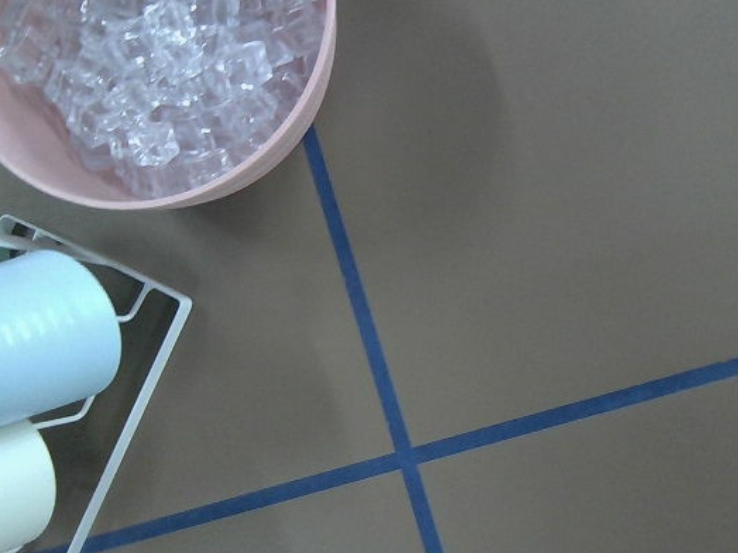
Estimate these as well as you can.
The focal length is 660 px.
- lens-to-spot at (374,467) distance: 379mm.
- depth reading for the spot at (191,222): 408mm.
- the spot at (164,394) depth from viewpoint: 401mm.
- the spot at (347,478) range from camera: 381mm.
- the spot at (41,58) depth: 359mm.
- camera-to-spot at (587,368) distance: 366mm.
